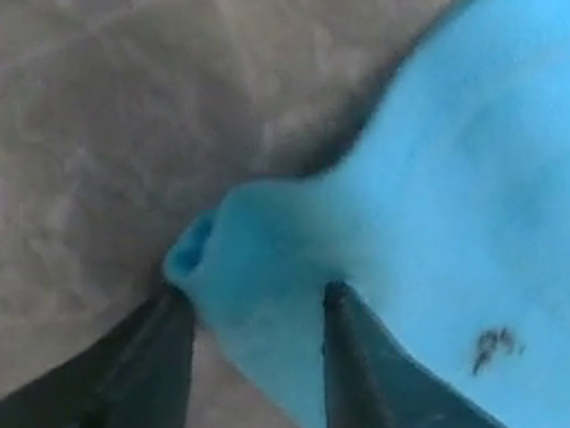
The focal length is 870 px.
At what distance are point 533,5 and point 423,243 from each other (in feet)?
0.150

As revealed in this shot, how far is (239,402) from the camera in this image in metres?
0.167

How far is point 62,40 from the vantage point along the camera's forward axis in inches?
4.98

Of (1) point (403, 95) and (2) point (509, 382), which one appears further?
(2) point (509, 382)

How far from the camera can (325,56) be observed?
5.45 inches

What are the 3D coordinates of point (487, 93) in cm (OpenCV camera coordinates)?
(3.5, -2.1, 14.8)

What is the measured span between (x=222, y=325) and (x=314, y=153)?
0.035 metres

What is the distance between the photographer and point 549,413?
0.626ft

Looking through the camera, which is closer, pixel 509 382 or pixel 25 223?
pixel 25 223

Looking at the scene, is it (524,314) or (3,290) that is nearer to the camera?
(3,290)

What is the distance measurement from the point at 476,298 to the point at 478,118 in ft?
0.126

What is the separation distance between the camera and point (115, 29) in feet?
0.419

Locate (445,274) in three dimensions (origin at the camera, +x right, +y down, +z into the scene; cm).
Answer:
(3.0, 1.1, 16.3)

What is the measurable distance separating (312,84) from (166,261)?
0.038 m

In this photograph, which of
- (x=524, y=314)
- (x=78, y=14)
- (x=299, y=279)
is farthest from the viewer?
(x=524, y=314)

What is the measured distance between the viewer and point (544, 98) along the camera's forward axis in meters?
0.152

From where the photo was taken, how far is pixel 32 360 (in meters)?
0.150

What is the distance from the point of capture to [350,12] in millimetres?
136

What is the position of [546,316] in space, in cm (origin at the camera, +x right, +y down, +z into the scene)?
(5.4, 2.1, 17.7)

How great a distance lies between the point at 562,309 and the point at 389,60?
0.069 m

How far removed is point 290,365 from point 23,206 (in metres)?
0.058

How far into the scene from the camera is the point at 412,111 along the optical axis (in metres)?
0.145

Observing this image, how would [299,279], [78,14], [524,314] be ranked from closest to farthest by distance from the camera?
[78,14], [299,279], [524,314]
